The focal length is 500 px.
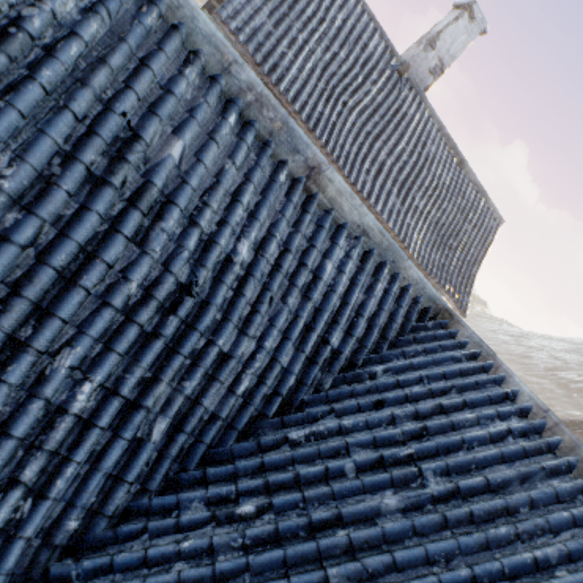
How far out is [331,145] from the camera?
11955 millimetres

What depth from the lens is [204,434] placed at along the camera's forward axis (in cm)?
349

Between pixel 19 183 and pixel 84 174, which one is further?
pixel 84 174

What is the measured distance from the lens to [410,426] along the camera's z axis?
3620 millimetres

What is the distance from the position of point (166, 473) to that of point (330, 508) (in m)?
1.12

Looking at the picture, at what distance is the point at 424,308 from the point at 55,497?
3.57 meters

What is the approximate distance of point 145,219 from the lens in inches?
130

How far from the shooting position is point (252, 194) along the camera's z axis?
12.6 feet

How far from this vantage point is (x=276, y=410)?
3.87 meters

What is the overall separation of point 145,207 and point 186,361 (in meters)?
1.03

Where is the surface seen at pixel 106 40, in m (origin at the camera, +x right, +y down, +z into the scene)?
(-1.10, -1.48, 3.24)

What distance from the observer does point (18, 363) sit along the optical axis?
110 inches

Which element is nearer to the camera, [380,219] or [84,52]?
[84,52]

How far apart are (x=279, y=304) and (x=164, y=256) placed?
38.0 inches

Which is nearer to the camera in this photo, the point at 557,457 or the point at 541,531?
the point at 541,531

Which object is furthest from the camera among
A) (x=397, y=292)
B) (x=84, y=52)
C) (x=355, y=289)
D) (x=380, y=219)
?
(x=380, y=219)

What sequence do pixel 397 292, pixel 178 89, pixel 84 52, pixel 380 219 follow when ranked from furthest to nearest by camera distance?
pixel 380 219 → pixel 397 292 → pixel 178 89 → pixel 84 52

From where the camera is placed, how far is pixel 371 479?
3194 millimetres

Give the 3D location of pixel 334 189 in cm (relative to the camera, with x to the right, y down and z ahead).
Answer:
(36, -82, 425)

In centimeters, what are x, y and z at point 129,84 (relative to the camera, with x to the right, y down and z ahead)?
(-98, -125, 327)

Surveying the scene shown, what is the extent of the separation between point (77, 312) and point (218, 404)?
1.14 m

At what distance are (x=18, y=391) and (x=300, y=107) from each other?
9.87 m

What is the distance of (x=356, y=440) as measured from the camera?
3.51 meters
